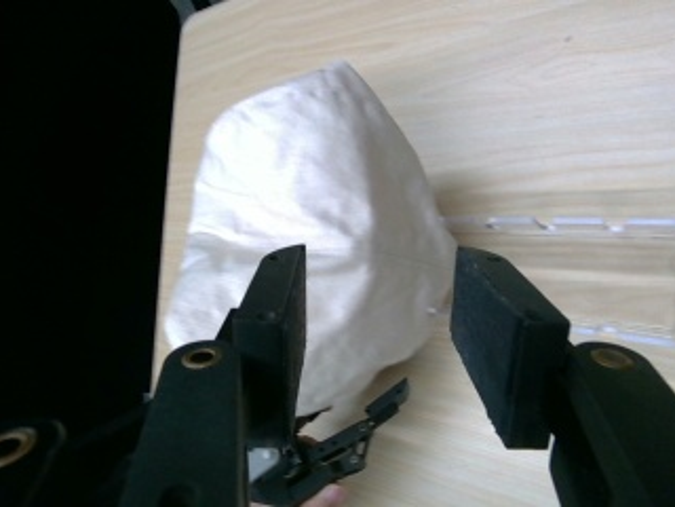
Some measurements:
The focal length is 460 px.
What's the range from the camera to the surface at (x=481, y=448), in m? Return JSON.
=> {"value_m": 0.350}
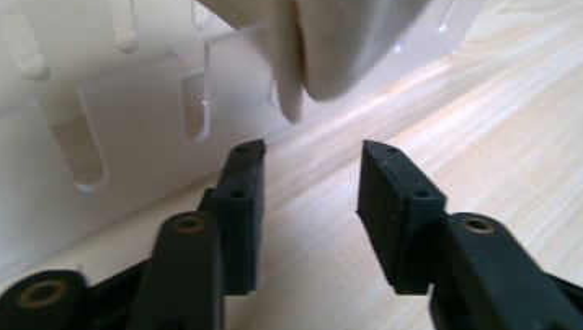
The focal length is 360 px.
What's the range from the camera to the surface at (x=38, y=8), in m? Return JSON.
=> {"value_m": 0.130}
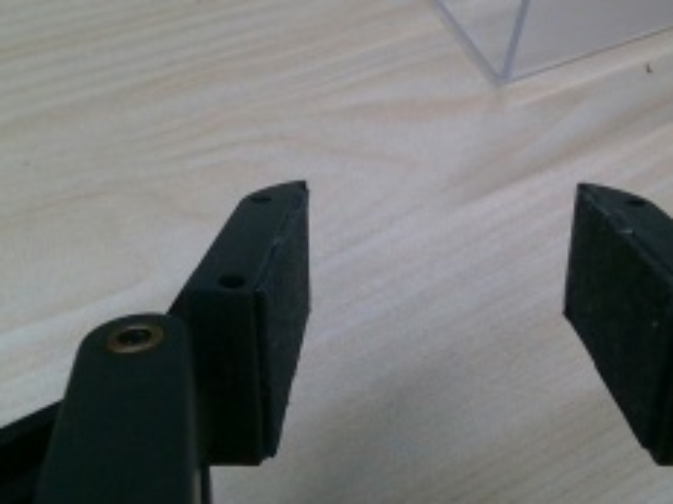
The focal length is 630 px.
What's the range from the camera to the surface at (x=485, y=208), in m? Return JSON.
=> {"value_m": 0.171}
